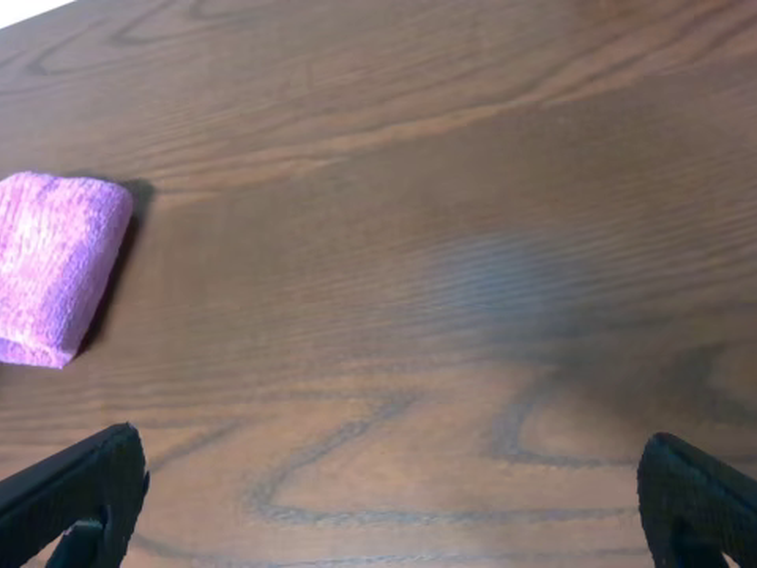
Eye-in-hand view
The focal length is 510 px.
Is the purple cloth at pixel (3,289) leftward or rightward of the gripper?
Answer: Easy: left.
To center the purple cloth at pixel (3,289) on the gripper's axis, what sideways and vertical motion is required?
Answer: It's 27.9 cm left and 8.6 cm down.
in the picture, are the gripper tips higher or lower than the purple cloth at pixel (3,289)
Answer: In the picture, the gripper tips appear lower than the purple cloth at pixel (3,289).
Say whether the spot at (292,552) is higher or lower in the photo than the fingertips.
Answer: In the photo, the spot at (292,552) appears lower than the fingertips.
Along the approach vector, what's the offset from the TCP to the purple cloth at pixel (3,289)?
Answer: Close to 25.8 cm.
